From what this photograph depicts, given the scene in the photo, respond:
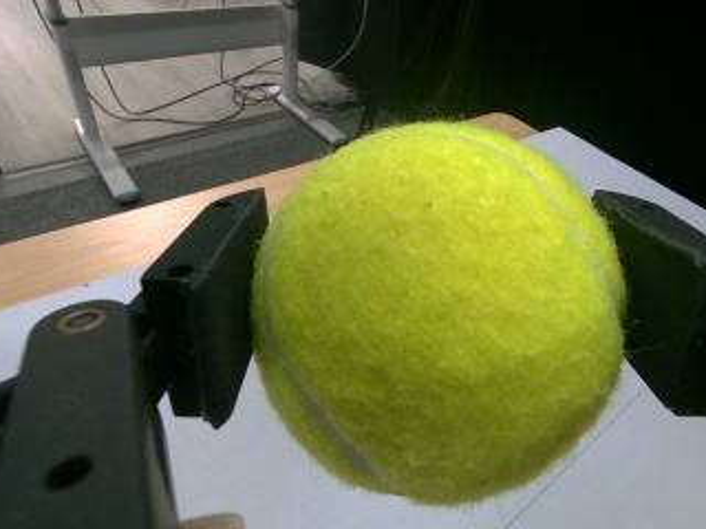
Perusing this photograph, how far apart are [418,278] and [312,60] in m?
2.29

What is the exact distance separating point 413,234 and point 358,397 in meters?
0.03

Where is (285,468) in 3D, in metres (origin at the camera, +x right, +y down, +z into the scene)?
(-0.038, 0.116, 0.277)

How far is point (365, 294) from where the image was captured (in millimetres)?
73

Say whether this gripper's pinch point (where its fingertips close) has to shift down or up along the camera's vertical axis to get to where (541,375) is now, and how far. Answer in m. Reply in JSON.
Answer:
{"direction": "down", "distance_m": 0.021}

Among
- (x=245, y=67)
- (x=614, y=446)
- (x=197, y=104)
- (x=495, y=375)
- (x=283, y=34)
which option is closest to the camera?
(x=495, y=375)

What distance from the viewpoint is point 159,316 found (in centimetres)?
8.0

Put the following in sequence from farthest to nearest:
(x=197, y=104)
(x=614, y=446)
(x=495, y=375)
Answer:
(x=197, y=104)
(x=614, y=446)
(x=495, y=375)

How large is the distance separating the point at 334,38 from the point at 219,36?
1.607 ft

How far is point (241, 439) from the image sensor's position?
0.29 metres

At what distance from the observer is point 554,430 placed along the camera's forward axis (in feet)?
0.24

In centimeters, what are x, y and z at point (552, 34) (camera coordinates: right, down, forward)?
(60.8, -70.2, 140.0)

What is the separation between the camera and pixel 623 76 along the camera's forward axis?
3.910 feet

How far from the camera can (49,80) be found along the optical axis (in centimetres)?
214.1

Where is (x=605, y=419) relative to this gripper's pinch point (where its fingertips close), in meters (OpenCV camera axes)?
(0.157, 0.111, 0.204)

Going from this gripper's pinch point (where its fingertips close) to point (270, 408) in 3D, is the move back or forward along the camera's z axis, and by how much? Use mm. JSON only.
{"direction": "forward", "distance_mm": 197}

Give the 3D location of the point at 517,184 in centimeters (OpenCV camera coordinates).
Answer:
(2.7, -1.3, 7.6)

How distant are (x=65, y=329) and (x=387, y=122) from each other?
2.15 m

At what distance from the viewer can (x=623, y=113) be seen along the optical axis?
1217mm

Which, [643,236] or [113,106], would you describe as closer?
[643,236]

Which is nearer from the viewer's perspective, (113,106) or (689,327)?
(689,327)

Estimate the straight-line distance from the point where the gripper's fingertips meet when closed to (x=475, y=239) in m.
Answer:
0.04

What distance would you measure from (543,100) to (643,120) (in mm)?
418

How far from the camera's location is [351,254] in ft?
0.25

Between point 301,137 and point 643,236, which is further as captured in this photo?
point 301,137

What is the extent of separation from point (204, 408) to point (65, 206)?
1.69m

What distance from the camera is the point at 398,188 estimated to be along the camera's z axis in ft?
0.25
